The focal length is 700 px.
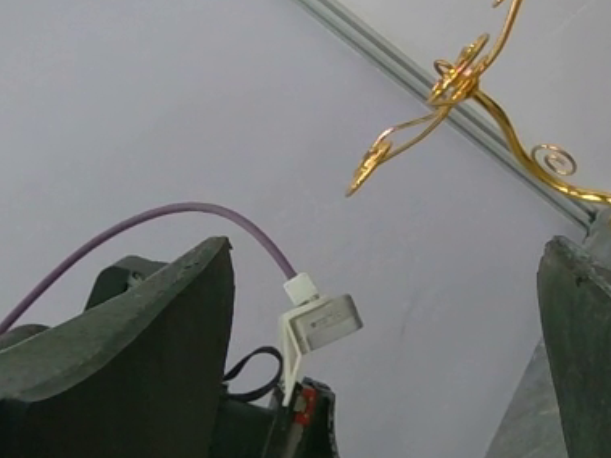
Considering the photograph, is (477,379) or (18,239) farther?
(477,379)

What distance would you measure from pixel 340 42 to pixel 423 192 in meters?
0.254

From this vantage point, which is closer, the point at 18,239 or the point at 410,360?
the point at 18,239

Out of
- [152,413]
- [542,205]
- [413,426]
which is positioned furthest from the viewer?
[542,205]

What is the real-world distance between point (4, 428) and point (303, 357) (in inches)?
14.43

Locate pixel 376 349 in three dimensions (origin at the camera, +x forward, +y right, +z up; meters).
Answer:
(0.920, 0.095, -0.155)

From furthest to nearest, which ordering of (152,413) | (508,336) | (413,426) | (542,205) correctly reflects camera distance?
(542,205) → (508,336) → (413,426) → (152,413)

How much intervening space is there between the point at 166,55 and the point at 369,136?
298 mm

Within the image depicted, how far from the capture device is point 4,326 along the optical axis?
2.701ft

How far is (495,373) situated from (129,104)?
0.605 meters

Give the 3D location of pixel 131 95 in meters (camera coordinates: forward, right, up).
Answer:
(0.922, -0.221, 0.173)

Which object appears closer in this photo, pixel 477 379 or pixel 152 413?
pixel 152 413

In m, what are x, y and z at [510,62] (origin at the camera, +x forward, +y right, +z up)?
(0.891, 0.274, 0.222)

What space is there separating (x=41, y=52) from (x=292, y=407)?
67.2 centimetres

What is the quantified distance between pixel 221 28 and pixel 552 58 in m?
0.455

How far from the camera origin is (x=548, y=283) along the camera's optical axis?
13.3 centimetres

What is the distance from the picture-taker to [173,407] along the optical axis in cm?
11.2

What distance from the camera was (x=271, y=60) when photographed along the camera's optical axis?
98.4 cm

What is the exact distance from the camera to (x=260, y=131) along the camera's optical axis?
0.955 m

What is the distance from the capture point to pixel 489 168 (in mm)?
1029

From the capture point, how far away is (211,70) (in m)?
0.959

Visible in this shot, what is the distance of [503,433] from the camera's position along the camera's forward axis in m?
0.822

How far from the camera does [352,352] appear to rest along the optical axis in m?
0.910
